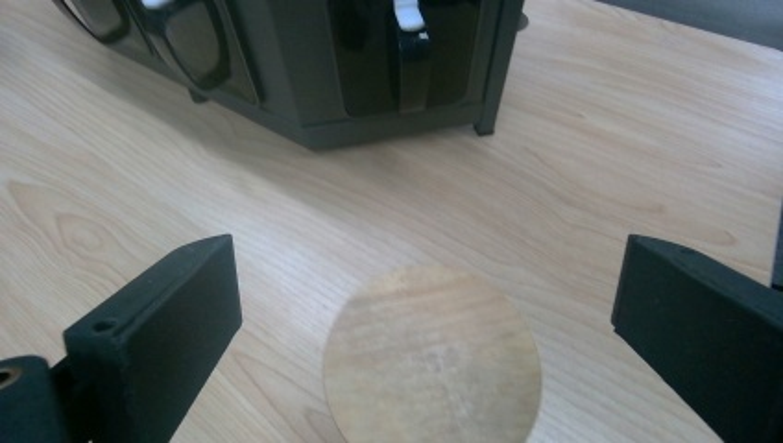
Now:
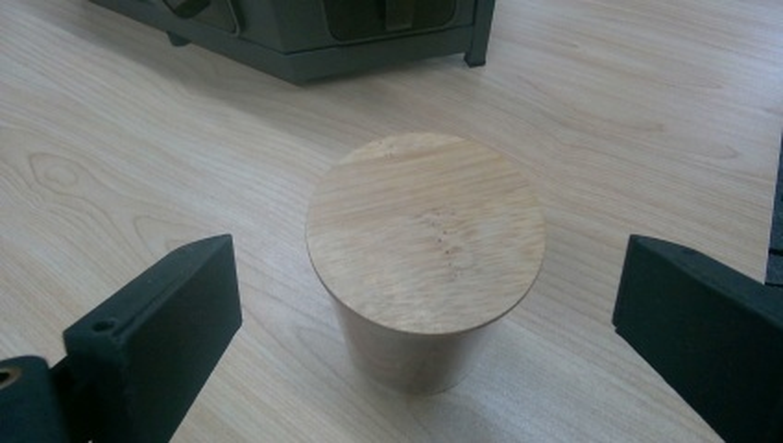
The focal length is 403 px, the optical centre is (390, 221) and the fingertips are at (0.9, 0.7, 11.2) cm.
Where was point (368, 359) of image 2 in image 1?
out of view
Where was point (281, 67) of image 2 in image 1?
[297, 136]
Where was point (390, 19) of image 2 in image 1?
[404, 102]
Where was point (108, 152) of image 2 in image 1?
[131, 216]
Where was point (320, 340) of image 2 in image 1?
[329, 425]
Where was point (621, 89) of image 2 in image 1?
[624, 165]
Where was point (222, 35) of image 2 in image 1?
[243, 105]
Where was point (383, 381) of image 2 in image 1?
out of view
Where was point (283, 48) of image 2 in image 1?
[300, 122]
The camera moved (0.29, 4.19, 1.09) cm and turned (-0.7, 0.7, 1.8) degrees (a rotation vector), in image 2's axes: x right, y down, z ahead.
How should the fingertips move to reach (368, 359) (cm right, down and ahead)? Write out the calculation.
In image 1: out of view, so can't triangulate
Depth by eye ≈ 13.5 cm
Right of the camera = (x - centre x) · depth / focal length = (368 - 390) · 13.5 / 403 = -0.7 cm
Down from the camera = (y - centre y) · depth / focal length = (359 - 221) · 13.5 / 403 = 4.6 cm
From the fingertips = (right, down, depth) - fingertips = (-0.7, 4.6, 13.5) - (0.9, 0.7, 11.2) = (-1.6, 3.9, 2.3) cm
Between the fingers? no
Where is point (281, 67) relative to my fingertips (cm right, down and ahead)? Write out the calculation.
In image 1: (297, 136)
Lens distortion: small
Without the rotation = (297, 136) rotated by (0.7, -0.7, -1.8) degrees = (289, 134)
Shift in y = 134 - 67 = 67 px
Pixels from centre = 134 - 221 = -87 px
Depth = (focal length · move down - pixels from centre · move ahead) / shift = (403 · 4.19 - (-87) · 1.09) / 67 = (1688.57 - (-94.83)) / 67 = 1783.4 / 67 = 26.6 cm
Right of the camera = (x - centre x) · depth / focal length = (281 - 390) · 26.6 / 403 = -7.2 cm
Down from the camera = (y - centre y) · depth / focal length = (67 - 221) · 26.6 / 403 = -10.2 cm
From the fingertips = (right, down, depth) - fingertips = (-7.2, -10.2, 26.6) - (0.9, 0.7, 11.2) = (-8.1, -10.9, 15.4) cm
Between the fingers? no
